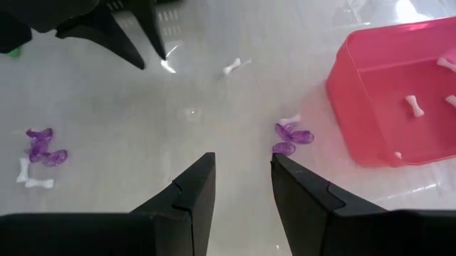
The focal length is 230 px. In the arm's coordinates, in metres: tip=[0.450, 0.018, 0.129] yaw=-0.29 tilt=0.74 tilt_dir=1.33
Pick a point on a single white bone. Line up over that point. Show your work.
Single white bone: pixel (228, 69)
Going straight down, the gripper lands at: (242, 193)
Offset right in the picture ≈ -0.015 m
Offset up in the picture ≈ 0.141 m
Picture right, in the arm's axes = (cos(yaw), sin(yaw)) = (cos(-0.29), sin(-0.29)) = (0.958, -0.286)
Picture up, in the arm's axes = (-sin(yaw), cos(yaw)) = (0.286, 0.958)
Move = offset right × picture right + offset up × picture up = -0.015 × (0.958, -0.286) + 0.141 × (0.286, 0.958) = (0.026, 0.139) m
New position = tip + move = (0.450, 0.018) + (0.026, 0.139) = (0.476, 0.157) m
Distance to move = √(0.026² + 0.139²) = 0.141 m
Lined up already (within 0.02 m)? 0.141 ≥ 0.02, so no
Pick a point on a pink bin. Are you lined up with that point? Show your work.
Pink bin: pixel (399, 100)
Going straight down, the gripper lands at: (242, 193)
Offset right in the picture ≈ 0.177 m
Offset up in the picture ≈ 0.101 m
Picture right, in the arm's axes = (cos(yaw), sin(yaw)) = (cos(-0.29), sin(-0.29)) = (0.958, -0.286)
Picture up, in the arm's axes = (-sin(yaw), cos(yaw)) = (0.286, 0.958)
Move = offset right × picture right + offset up × picture up = 0.177 × (0.958, -0.286) + 0.101 × (0.286, 0.958) = (0.198, 0.046) m
New position = tip + move = (0.450, 0.018) + (0.198, 0.046) = (0.648, 0.064) m
Distance to move = √(0.198² + 0.046²) = 0.203 m
Lined up (within 0.02 m)? 0.203 ≥ 0.02, so no
